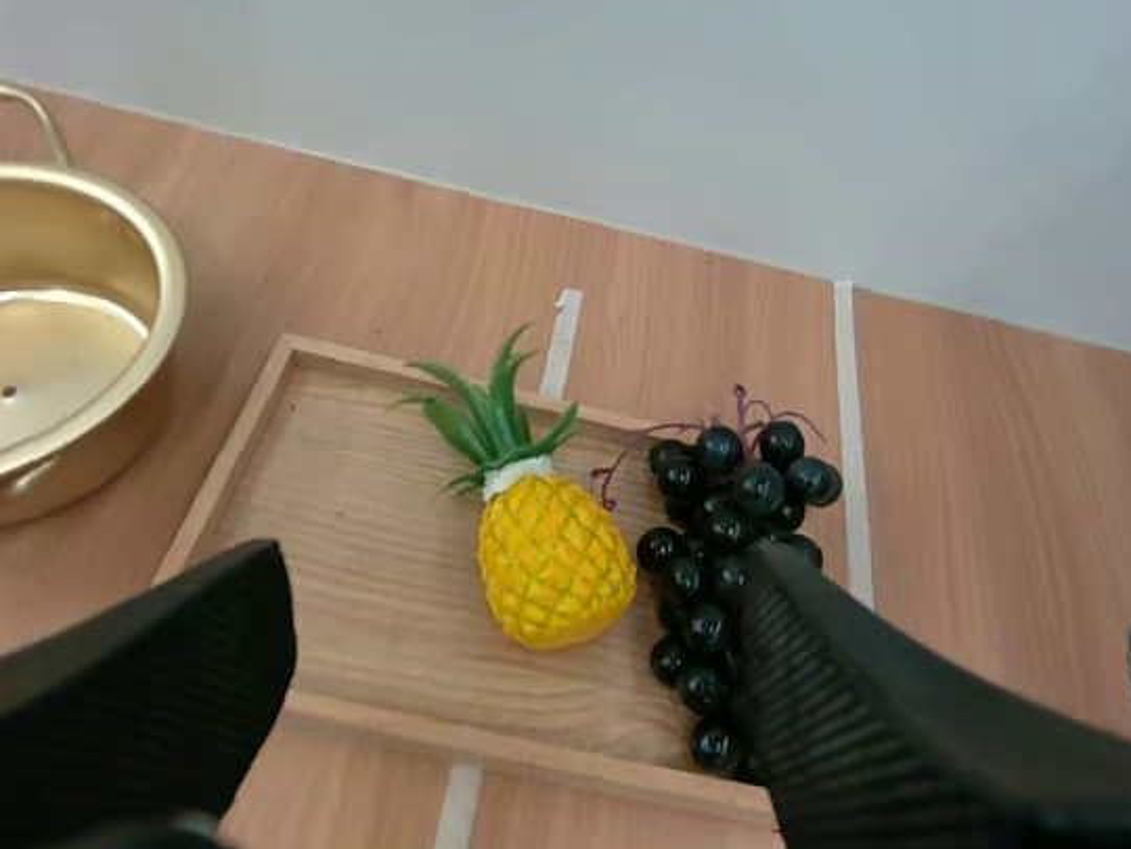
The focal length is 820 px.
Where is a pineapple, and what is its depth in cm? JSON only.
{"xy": [553, 558], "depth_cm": 29.8}
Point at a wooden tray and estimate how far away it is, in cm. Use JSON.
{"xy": [331, 474], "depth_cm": 36.1}
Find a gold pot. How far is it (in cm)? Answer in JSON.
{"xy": [55, 267], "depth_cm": 38.2}
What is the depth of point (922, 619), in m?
0.38
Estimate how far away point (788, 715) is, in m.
0.09
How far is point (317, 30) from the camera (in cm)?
42.1
